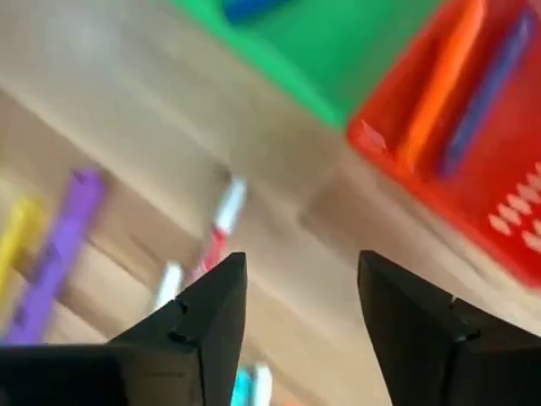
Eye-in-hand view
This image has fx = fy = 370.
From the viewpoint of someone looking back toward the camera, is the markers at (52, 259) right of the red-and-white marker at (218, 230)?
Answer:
yes
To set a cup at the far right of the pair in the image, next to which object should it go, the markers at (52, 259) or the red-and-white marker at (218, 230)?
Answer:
the red-and-white marker
